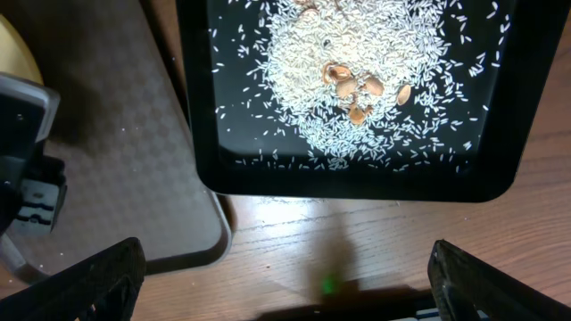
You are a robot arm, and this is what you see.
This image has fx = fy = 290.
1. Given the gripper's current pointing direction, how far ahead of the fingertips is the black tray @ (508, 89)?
172 mm.
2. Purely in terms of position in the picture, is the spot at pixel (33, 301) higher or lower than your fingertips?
Lower.
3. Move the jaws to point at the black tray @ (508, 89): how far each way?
188 mm to the right / 25 mm up.
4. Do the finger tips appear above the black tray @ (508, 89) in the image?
No.
